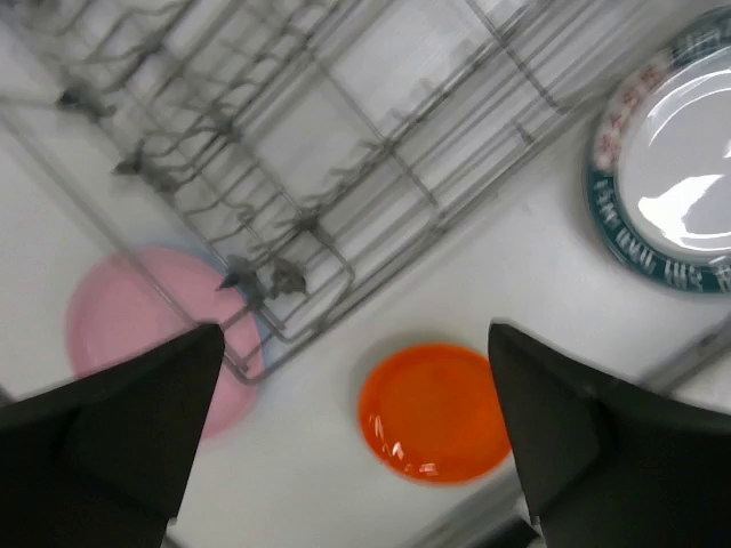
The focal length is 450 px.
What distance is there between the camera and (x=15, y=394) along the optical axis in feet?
1.646

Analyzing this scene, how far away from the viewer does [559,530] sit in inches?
3.61

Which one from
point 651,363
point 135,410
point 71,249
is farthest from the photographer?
point 71,249

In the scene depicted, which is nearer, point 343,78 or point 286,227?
point 343,78

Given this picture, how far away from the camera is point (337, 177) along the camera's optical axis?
392 millimetres

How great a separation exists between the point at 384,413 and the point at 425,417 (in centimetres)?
4.0

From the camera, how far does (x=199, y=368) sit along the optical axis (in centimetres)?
12.8

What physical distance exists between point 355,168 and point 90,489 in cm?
33.9

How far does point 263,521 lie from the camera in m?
0.499

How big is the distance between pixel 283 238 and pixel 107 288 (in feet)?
0.645

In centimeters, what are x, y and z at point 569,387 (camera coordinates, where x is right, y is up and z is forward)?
(3.9, -2.1, 8.6)

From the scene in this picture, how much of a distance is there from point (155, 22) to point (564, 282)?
0.417 meters

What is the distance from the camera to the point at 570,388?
8.6 centimetres

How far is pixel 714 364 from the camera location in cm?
39.1

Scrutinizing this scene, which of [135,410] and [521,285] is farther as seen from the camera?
[521,285]

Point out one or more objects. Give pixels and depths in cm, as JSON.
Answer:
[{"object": "orange plate", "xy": [434, 411], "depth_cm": 43.0}, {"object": "pink plate", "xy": [127, 325], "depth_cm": 45.9}, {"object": "green-rimmed plate", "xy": [674, 170], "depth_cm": 34.9}]

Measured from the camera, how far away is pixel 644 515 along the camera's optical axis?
66 millimetres

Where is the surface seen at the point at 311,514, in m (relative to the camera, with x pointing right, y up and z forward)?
(-0.063, -0.257, 0.488)
